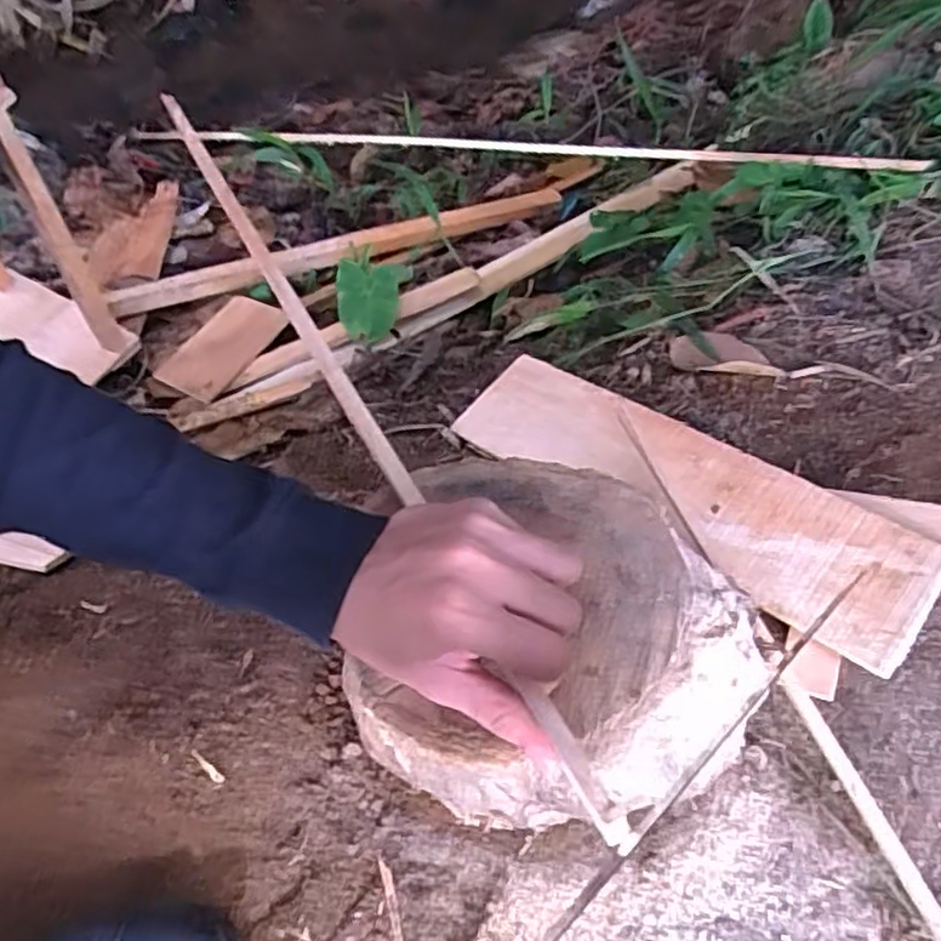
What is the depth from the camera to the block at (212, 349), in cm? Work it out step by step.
Edge pixels: (177, 391), (270, 305)
Real size across the line of sight ≈ 15.6 cm
Size in the image = √((270 − 177)² + (391 − 305)²) = 127 px
Focal length ≈ 780 px
Depth = focal length × real size / size in the image = 780 × 15.6 / 127 = 95.8 cm
